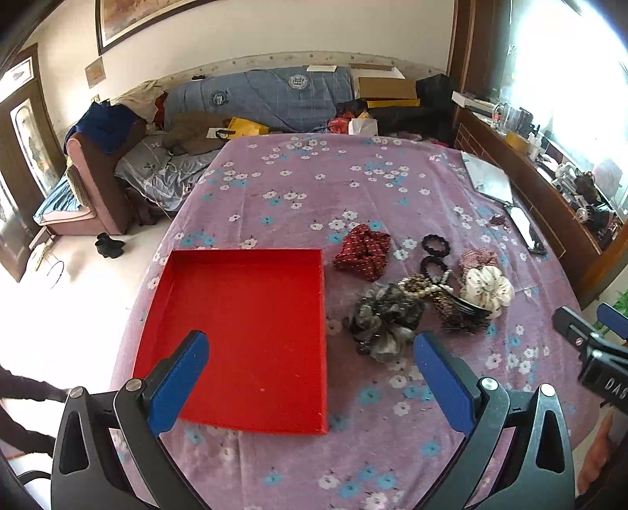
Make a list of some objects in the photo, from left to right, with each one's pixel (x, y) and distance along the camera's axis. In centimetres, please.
1. yellow bag: [241, 127], 133.1 cm
2. red tray: [260, 312], 30.8 cm
3. red polka dot scrunchie: [363, 253], 34.5 cm
4. cardboard box: [374, 81], 100.4 cm
5. black hair tie: [426, 241], 38.9 cm
6. black hair tie: [428, 260], 36.2 cm
7. white scrunchie: [486, 287], 29.6 cm

